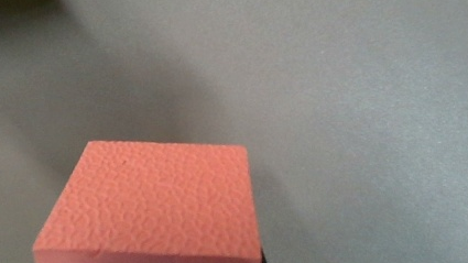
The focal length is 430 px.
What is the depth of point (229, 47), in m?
0.21
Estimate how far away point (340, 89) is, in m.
0.20
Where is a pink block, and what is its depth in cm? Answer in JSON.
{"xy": [147, 248], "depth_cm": 10.7}
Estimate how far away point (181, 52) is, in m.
0.21
